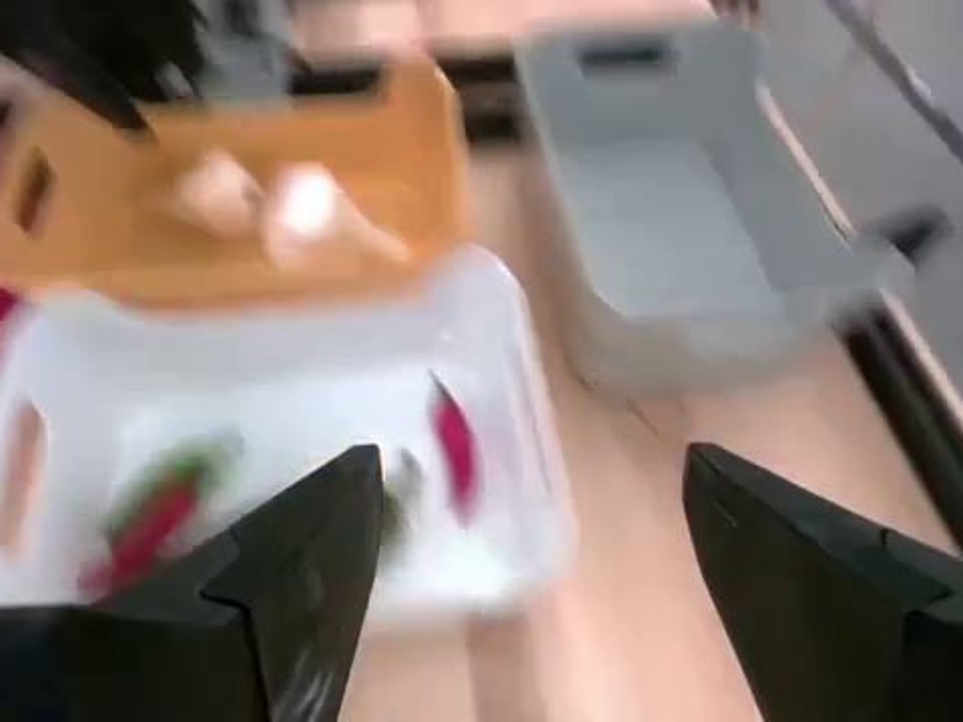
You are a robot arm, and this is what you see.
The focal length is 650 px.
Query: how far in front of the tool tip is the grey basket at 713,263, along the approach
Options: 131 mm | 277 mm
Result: 277 mm
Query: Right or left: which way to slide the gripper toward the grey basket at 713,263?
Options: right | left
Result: right
